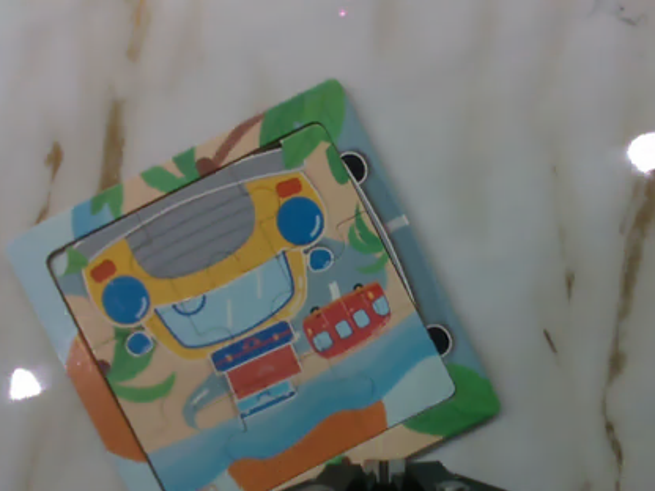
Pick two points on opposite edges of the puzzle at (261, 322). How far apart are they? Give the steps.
Actual span ≈ 14.5 cm
Opposite edges: (87, 409), (418, 244)
Span in the image = sqrt((418 - 87)^2 + (409 - 244)^2) = 370 px
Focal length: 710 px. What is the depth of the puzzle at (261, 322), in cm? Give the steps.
Depth = focal length * actual span / span in the image = 710 * 14.5 / 370 = 27.8 cm
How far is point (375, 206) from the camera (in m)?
0.277
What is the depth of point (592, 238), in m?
0.280
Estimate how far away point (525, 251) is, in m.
0.280
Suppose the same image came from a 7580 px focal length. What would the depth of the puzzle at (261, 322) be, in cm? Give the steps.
Depth = focal length * actual span / span in the image = 7580 * 14.5 / 370 = 297.1 cm
